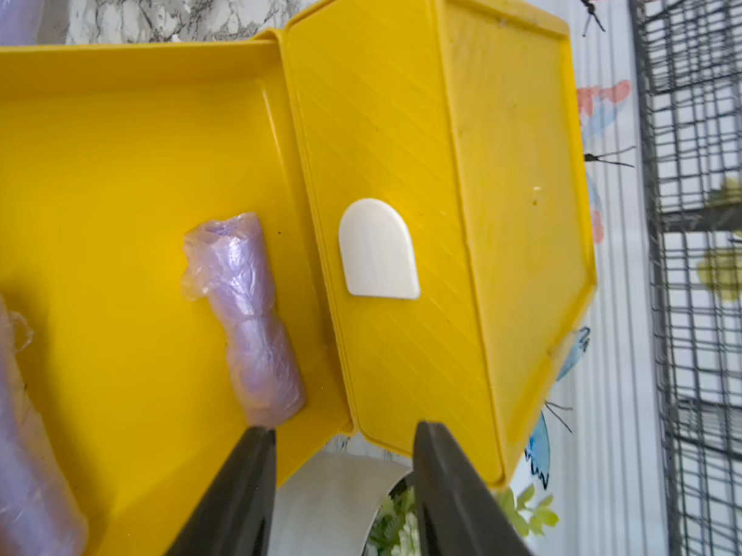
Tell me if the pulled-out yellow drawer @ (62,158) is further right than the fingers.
No.
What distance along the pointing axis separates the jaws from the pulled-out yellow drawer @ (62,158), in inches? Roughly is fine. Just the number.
4
